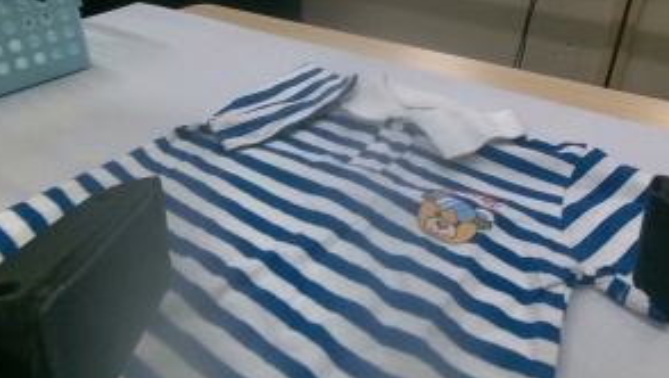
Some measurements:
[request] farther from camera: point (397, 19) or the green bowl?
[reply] I don't see any green bowl in this image.
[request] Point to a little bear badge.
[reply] (453, 217)
